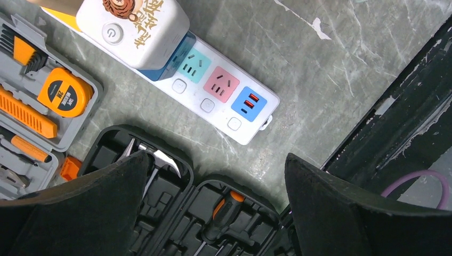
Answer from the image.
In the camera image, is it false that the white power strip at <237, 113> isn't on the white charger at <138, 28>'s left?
No
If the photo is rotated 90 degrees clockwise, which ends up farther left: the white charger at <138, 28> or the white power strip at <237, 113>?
The white power strip
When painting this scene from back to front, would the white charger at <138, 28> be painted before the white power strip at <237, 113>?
No
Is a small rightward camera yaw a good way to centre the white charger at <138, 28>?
No
